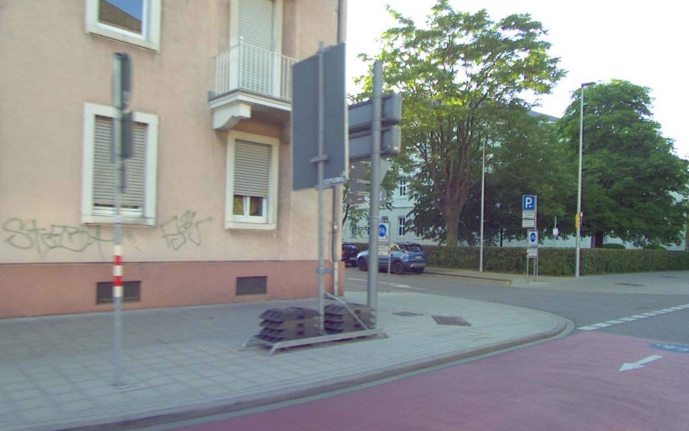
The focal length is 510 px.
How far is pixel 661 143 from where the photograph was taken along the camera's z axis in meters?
36.7

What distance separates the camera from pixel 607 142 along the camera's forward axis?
3895 cm

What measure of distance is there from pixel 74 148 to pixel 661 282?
2206 cm

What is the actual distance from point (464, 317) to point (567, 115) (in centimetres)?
3463

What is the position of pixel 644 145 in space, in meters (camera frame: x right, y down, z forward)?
(20.52, -4.62, 36.81)

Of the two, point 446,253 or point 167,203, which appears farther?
point 446,253

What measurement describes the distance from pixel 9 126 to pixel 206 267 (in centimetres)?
441

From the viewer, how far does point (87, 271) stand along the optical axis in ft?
29.5

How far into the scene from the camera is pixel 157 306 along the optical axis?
32.2 ft

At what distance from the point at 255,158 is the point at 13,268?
5510mm

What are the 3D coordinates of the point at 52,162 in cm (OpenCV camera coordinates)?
(-516, -91, 868)

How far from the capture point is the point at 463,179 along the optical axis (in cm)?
2943

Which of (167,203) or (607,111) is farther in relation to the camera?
(607,111)

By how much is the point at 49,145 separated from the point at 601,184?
35019mm

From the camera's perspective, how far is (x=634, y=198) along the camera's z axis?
1405 inches

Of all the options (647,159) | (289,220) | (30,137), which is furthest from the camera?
(647,159)

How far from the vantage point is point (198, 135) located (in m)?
10.7

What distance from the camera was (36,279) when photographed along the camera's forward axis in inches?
330

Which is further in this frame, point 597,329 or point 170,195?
point 170,195

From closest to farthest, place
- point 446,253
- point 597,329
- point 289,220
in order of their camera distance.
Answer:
point 597,329, point 289,220, point 446,253

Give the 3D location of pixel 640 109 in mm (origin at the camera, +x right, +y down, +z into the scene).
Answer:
(22086, -7597, 40175)

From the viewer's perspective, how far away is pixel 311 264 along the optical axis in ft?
41.7

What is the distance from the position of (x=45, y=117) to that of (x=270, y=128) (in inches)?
191
